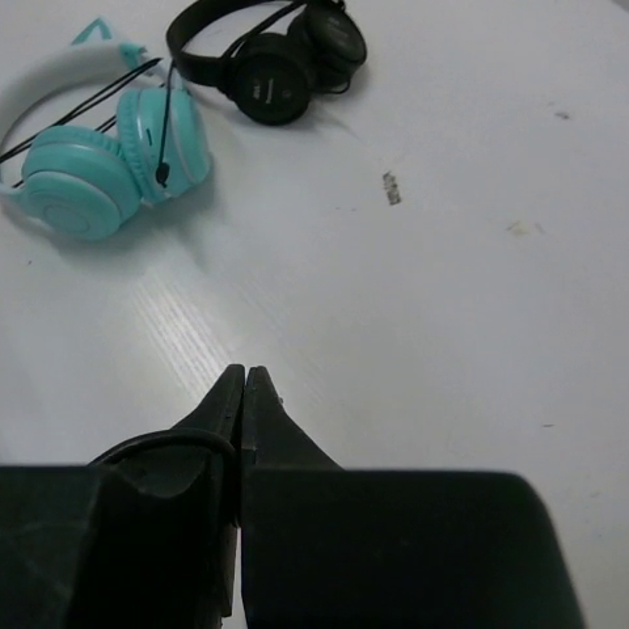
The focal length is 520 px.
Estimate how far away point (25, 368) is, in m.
0.359
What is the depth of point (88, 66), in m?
0.451
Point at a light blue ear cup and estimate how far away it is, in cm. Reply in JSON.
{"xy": [81, 190], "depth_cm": 33.9}
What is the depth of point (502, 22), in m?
0.476
